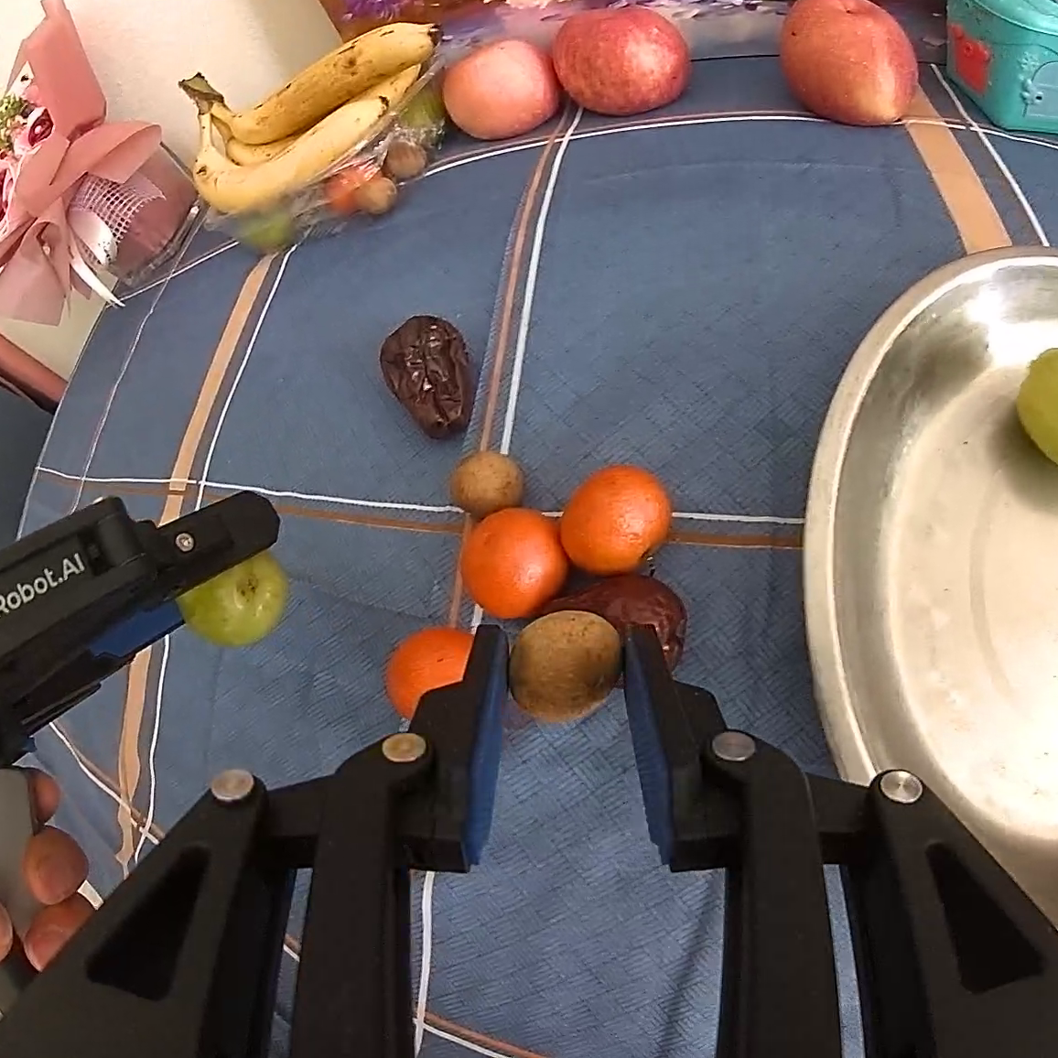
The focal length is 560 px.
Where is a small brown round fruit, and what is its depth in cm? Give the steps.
Pixel: (564, 655)
Endpoints: (565, 610), (565, 720)
Size in pixels = 720 - 610 = 110 px
Physical size: about 2.4 cm
Depth = focal length * physical size / size in pixels = 560 * 2.4 / 110 = 12.2 cm
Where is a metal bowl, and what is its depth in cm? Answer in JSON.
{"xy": [1001, 614], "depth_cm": 13.6}
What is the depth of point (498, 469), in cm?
19.4
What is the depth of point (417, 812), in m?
0.067
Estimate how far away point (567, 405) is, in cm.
21.5
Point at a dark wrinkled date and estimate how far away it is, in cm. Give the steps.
Pixel: (422, 358)
Endpoints: (400, 402), (467, 347)
Size in pixels = sqrt((467 - 400)^2 + (402 - 347)^2) = 87 px
Physical size: about 3.5 cm
Depth = focal length * physical size / size in pixels = 560 * 3.5 / 87 = 22.5 cm
